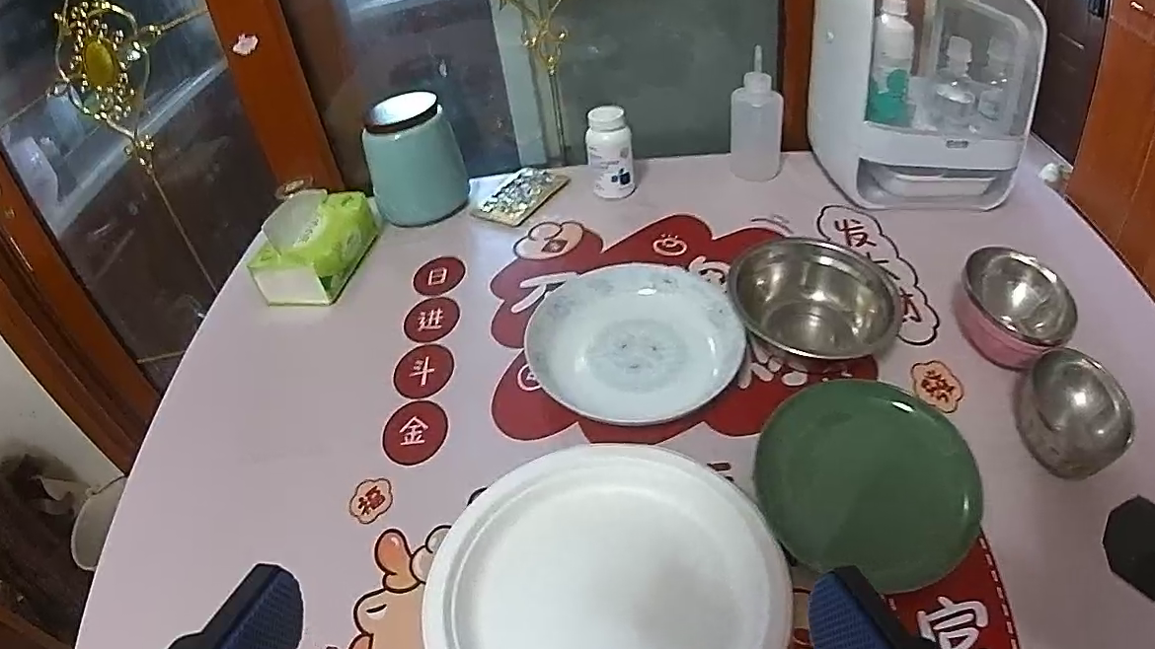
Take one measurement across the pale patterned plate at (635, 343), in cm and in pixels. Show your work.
True size ≈ 17.7 cm
Opposite edges: (528, 367), (742, 324)
Apparent size = √((742 − 528)² + (367 − 324)²) = 218 px
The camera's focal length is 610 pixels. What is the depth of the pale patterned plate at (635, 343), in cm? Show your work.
Distance from the camera = focal length × true size / apparent size = 610 × 17.7 / 218 = 49.5 cm
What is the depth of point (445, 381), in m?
0.516
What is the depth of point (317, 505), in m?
0.448
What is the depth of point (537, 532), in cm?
40.9
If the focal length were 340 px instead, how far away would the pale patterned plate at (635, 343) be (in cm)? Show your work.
Distance from the camera = focal length × true size / apparent size = 340 × 17.7 / 218 = 27.6 cm
